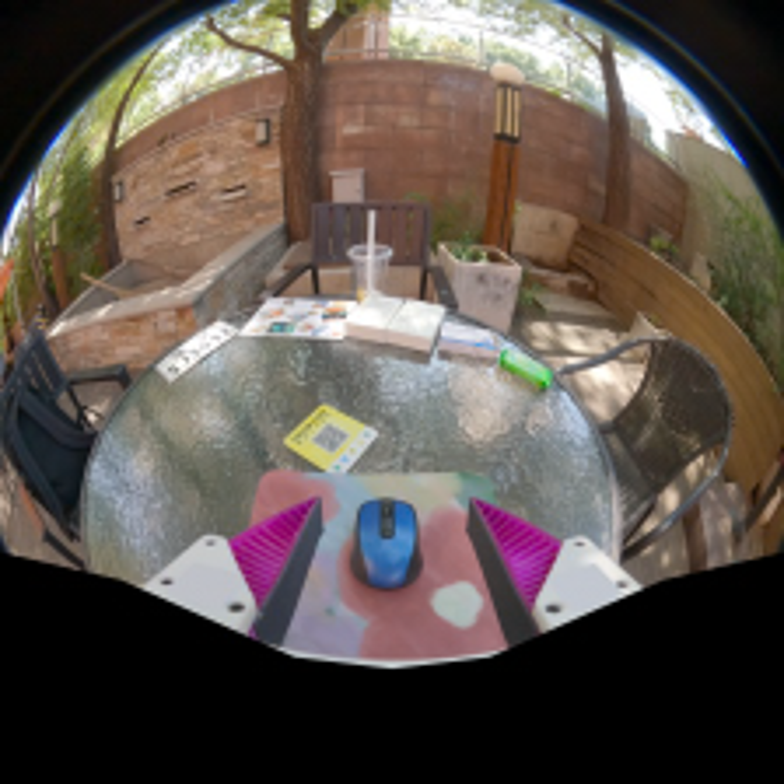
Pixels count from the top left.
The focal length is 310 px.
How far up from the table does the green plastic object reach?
18 millimeters

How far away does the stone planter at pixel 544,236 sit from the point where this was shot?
2852 millimeters

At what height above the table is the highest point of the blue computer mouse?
41 millimeters

